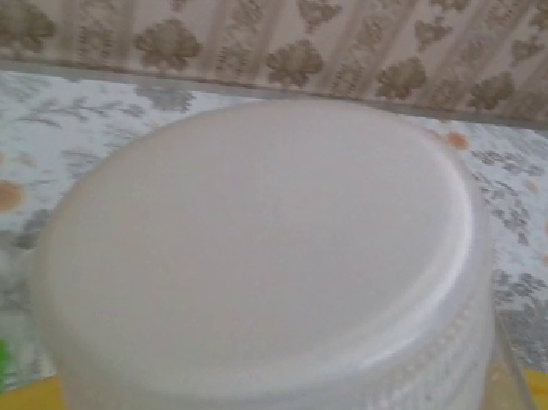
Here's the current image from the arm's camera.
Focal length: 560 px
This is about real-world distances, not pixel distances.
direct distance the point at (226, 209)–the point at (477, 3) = 61.4 cm
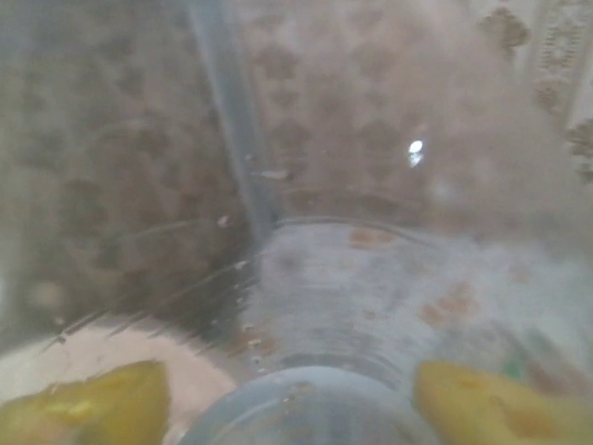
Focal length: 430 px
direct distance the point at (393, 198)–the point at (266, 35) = 33.2 cm
